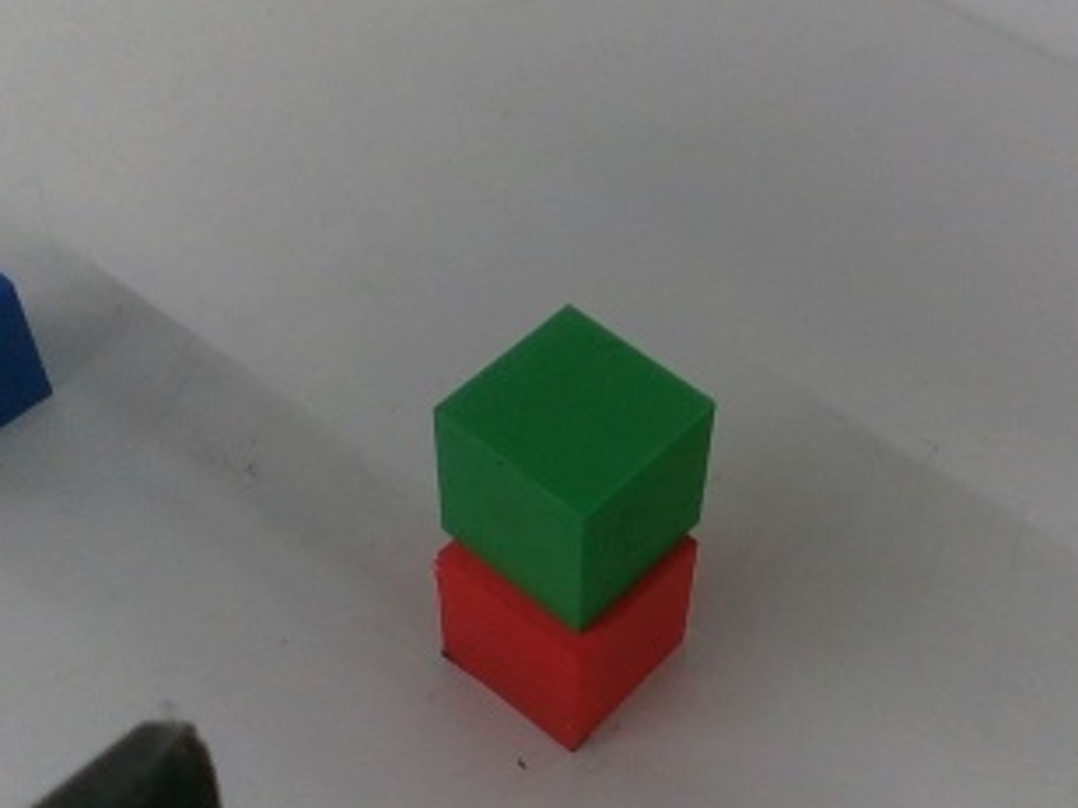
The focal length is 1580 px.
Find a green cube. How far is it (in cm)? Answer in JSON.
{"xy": [575, 428], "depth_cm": 37.0}
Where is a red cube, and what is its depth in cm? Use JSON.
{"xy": [554, 669], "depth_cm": 41.0}
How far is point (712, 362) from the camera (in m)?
0.53
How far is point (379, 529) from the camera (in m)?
0.48
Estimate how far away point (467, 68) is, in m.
0.62
